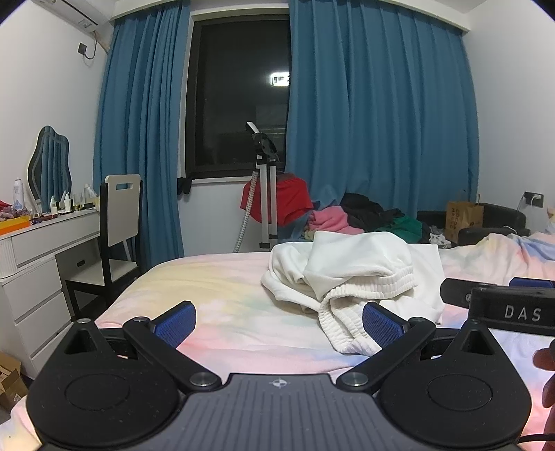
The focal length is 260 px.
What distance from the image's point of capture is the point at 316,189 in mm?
1766

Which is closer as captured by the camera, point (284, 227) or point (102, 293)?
point (102, 293)

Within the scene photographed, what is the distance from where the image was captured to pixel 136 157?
168.8 cm

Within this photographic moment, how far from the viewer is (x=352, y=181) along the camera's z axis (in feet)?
5.897

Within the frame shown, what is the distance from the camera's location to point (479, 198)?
70.18 inches

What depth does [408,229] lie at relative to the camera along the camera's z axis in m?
1.359

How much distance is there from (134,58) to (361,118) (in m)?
1.901

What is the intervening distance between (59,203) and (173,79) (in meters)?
1.207

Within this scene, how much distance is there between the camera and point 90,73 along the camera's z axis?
1293 millimetres

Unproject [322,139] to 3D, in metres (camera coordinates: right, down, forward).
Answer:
(0.288, -0.706, 1.684)

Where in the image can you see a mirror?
[50,163]

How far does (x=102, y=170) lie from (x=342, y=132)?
1879 mm

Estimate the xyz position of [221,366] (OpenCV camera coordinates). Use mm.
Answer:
(-79, 168, 314)

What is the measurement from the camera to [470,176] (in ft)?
5.850

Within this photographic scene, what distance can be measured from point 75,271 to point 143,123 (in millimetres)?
1165

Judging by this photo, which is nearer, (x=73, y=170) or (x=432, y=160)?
(x=73, y=170)

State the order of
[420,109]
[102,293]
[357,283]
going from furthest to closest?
[420,109] > [102,293] > [357,283]

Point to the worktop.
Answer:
(45, 229)

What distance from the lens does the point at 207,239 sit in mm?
1910
